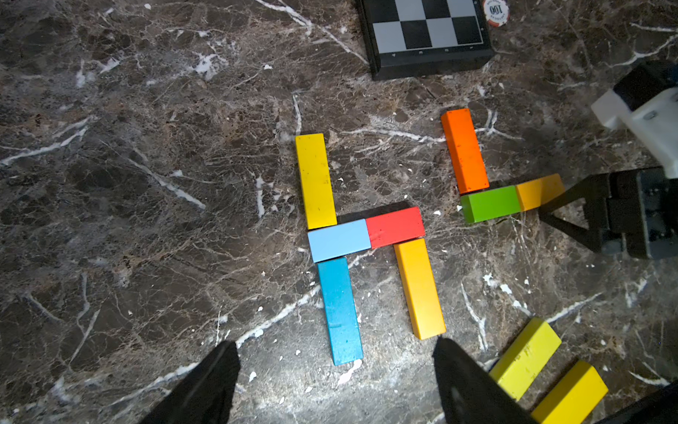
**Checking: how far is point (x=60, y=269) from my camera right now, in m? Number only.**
0.217

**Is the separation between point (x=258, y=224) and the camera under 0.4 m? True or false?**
true

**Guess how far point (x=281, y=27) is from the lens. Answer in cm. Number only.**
27.9

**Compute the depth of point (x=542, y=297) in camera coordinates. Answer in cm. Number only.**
29.7

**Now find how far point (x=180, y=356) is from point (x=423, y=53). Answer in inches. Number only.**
14.7

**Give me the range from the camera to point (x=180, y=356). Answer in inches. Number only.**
8.9

